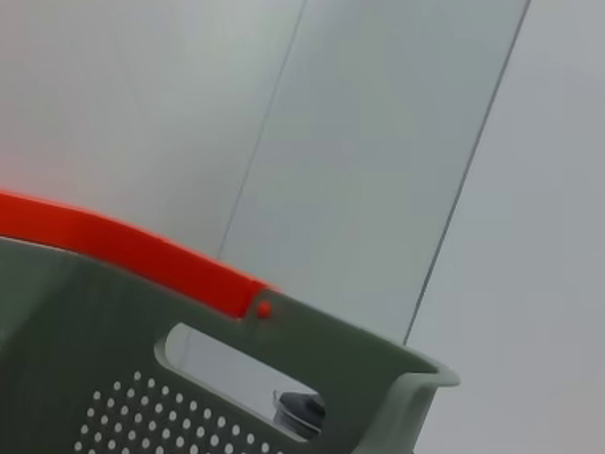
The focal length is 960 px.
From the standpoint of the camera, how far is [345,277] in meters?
0.84

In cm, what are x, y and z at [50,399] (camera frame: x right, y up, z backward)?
(-13.9, -9.5, -52.8)

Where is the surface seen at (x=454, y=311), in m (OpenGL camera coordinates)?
(0.151, -0.085, -0.975)

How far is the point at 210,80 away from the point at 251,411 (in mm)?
228

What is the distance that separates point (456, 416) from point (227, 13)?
1.723 ft

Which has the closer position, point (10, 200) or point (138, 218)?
point (10, 200)

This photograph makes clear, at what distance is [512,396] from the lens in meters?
0.95

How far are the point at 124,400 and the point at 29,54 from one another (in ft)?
0.63

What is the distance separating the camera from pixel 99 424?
1.717 feet

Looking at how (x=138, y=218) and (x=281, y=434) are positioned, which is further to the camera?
(x=138, y=218)

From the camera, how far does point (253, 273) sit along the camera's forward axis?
2.387 ft

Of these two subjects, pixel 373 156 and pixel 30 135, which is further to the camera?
pixel 373 156

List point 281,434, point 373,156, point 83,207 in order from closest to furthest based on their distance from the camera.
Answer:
point 281,434
point 83,207
point 373,156

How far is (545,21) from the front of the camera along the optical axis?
37.23 inches

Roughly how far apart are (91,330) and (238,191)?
0.19 metres

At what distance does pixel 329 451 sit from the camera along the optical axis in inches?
17.89

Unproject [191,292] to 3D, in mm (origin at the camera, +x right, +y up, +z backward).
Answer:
(-59, -35, -514)

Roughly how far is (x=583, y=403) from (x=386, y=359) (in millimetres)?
535

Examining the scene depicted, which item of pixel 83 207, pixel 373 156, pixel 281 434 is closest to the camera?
pixel 281 434

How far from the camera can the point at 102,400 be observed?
0.53 m

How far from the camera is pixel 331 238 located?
0.80 m

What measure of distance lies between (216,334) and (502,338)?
1.682ft

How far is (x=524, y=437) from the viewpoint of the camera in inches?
37.09
